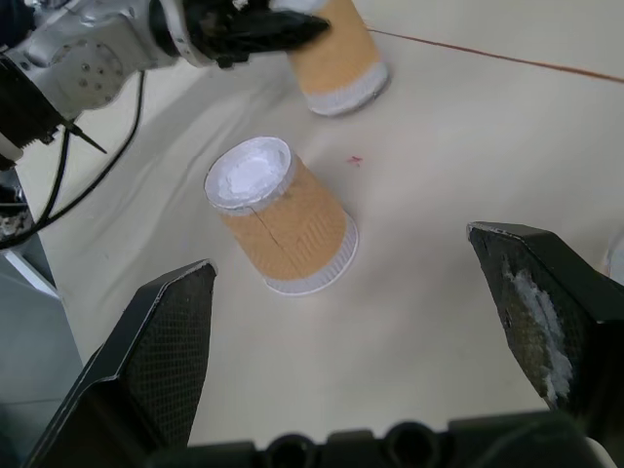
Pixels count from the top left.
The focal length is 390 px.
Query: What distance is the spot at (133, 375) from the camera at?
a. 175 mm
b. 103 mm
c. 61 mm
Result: c
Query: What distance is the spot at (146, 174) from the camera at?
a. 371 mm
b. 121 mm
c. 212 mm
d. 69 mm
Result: a
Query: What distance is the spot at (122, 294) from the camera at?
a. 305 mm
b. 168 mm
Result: a
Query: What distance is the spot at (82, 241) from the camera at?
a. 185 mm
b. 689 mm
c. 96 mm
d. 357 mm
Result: d
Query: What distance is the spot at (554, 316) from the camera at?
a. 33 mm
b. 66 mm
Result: b
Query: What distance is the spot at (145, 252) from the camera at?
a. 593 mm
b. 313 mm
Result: b
